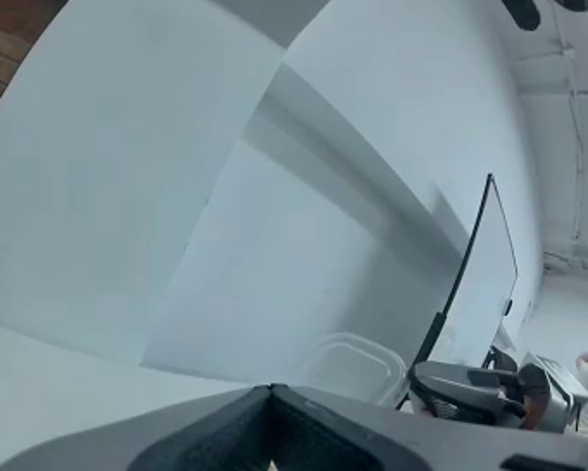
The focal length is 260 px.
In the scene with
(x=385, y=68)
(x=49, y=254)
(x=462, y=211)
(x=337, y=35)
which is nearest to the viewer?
(x=49, y=254)

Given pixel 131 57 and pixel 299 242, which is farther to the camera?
pixel 299 242

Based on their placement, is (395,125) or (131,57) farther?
(395,125)

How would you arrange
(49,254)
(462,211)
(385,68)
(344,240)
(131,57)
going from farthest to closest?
(462,211)
(344,240)
(385,68)
(131,57)
(49,254)

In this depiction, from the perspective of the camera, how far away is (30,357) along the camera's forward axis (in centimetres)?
25.2

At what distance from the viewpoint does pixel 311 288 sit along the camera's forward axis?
863 millimetres

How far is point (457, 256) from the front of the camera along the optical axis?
3.917 ft

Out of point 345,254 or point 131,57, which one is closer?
point 131,57

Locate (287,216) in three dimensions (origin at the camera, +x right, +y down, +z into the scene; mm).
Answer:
(-20, -57, 771)

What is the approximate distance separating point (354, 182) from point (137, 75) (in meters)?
0.727

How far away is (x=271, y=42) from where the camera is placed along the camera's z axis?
48.2 cm

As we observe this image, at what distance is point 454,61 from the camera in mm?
955

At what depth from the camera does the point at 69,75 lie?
0.968 feet

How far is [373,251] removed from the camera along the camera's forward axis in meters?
1.018

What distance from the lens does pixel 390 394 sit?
21.5 centimetres

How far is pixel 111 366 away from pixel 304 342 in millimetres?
654

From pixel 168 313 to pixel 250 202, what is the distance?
36.9cm

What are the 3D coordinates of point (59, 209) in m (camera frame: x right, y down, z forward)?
(-0.365, -0.050, 0.316)

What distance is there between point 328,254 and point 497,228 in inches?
31.73

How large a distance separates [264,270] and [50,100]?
63.4 cm

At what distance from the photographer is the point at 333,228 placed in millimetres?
881

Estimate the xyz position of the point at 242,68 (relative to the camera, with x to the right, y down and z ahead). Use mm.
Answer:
(-92, -326, 457)

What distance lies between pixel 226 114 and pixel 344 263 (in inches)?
25.69
